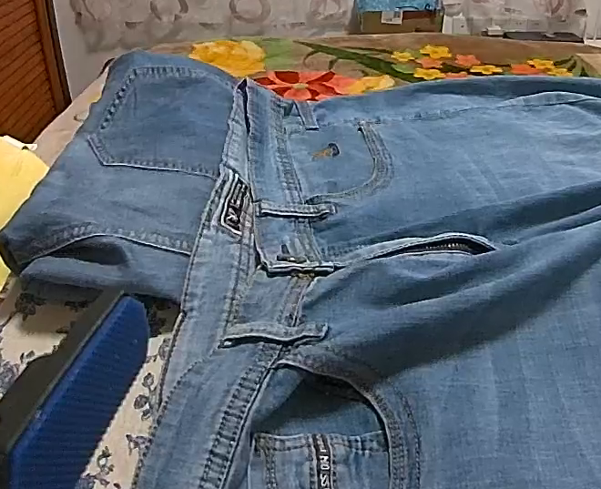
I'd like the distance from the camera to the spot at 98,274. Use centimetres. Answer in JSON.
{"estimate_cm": 31.7}
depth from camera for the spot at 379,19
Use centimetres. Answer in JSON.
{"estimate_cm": 190.4}
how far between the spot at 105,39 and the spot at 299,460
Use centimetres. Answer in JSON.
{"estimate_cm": 227.1}
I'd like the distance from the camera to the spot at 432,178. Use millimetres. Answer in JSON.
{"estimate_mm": 429}
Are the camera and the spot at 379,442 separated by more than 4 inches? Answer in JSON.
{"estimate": true}
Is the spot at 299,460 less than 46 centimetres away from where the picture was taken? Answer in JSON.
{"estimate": true}
